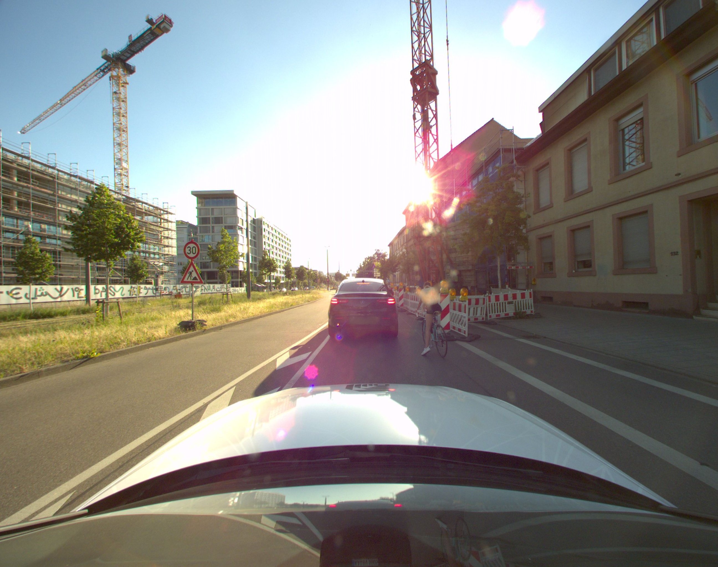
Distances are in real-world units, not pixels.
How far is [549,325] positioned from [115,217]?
1699 centimetres

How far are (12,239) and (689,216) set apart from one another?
63.1m

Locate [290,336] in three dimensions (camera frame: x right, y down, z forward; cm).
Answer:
(-217, 160, 797)

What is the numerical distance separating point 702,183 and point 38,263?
3811cm

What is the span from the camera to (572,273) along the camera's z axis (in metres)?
12.5

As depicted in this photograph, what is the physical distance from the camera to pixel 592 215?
11.4m

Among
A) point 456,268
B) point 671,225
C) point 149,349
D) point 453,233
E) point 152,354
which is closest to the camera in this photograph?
point 152,354

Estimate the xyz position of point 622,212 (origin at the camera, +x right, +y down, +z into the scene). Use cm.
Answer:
(977, -260, 1018)

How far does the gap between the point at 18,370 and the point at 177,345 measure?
8.32 feet

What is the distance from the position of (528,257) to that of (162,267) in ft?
241

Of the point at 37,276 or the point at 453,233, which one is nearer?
the point at 453,233

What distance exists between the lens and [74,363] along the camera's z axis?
5038 mm

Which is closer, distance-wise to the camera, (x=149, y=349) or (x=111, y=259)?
(x=149, y=349)

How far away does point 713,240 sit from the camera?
820 centimetres

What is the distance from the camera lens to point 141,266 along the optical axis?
31292 mm

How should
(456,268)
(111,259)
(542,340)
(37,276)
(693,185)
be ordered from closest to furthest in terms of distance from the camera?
(542,340) < (693,185) < (111,259) < (456,268) < (37,276)

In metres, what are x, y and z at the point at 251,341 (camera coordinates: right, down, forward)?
(-3.04, 1.59, 7.26)

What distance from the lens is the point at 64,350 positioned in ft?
19.5

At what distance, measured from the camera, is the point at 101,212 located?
10635 millimetres

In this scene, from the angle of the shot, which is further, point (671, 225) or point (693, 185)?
point (671, 225)

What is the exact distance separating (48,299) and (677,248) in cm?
5563

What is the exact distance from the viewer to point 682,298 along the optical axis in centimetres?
835

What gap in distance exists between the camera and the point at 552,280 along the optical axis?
13854 mm
